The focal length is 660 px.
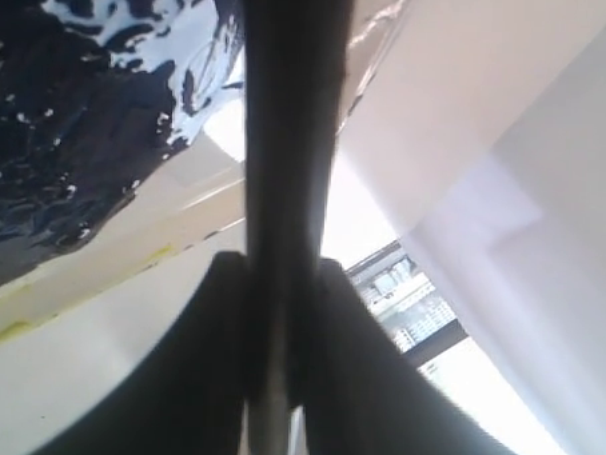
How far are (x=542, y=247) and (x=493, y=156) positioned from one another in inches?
3.58

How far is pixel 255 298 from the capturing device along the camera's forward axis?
104 millimetres

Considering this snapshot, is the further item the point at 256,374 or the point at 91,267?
the point at 91,267

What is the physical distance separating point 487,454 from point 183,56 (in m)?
0.12

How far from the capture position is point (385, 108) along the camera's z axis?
28.6cm

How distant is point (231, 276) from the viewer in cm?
10.8

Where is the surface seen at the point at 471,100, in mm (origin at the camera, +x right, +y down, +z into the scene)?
(99, -74, 382)

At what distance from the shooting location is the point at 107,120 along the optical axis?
0.521 feet

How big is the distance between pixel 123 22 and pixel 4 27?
0.03 m

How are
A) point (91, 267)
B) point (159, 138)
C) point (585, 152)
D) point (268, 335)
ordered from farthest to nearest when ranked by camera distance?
1. point (585, 152)
2. point (91, 267)
3. point (159, 138)
4. point (268, 335)

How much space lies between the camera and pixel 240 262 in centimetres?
11.5

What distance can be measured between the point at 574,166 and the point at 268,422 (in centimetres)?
48.1

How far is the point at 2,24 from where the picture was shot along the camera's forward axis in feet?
0.37

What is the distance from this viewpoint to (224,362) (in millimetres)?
86

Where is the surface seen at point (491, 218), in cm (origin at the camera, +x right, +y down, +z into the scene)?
(17.7, -0.9, 62.5)

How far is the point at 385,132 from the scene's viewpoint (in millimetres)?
318

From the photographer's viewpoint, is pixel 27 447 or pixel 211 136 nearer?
pixel 211 136
